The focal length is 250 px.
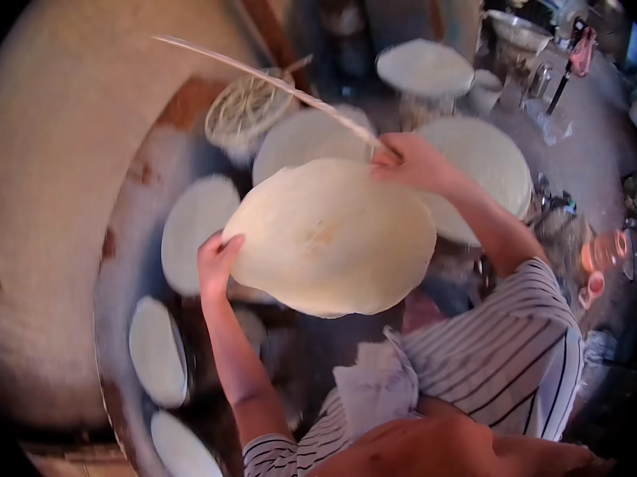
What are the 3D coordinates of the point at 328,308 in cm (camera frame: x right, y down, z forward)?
(2.1, 15.3, 52.1)

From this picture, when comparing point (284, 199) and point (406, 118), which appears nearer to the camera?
point (284, 199)

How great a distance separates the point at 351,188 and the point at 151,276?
1007mm

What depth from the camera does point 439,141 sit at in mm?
560

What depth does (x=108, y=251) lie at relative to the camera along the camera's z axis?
2.357 feet

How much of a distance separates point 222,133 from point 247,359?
817mm

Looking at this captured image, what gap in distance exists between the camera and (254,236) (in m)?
0.38

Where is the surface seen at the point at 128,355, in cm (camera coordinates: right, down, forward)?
(-76.8, 47.9, 67.6)

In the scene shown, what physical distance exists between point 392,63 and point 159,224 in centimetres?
118.7

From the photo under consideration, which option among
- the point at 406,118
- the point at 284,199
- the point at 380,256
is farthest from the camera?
the point at 406,118

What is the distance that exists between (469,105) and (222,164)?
1.89m

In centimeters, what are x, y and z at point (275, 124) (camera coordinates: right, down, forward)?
(-15.2, -39.6, 78.0)

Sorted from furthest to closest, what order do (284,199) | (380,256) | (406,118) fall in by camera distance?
(406,118), (380,256), (284,199)

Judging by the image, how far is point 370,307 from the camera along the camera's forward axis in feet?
1.68

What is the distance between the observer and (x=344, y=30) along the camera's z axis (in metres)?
1.37

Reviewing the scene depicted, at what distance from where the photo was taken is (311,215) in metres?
0.36

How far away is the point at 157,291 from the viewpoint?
2.998ft

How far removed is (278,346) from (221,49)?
60.27 inches

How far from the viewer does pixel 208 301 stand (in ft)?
1.17

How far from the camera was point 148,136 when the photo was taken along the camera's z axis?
0.81 meters

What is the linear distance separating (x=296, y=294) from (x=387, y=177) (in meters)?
0.30
